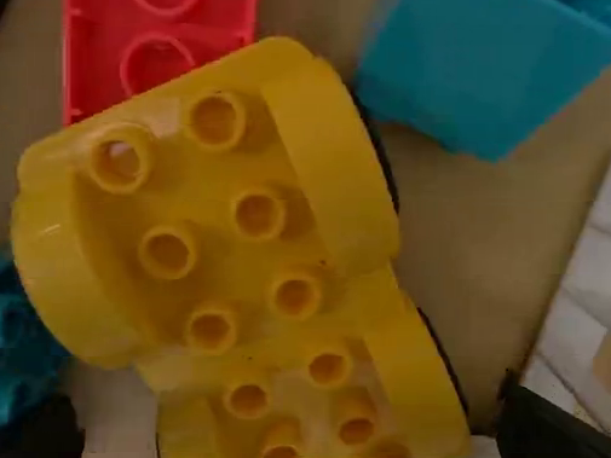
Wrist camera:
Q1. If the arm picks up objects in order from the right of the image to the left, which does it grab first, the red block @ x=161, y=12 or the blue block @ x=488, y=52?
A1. The blue block

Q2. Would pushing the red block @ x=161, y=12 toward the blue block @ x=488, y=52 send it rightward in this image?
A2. Yes

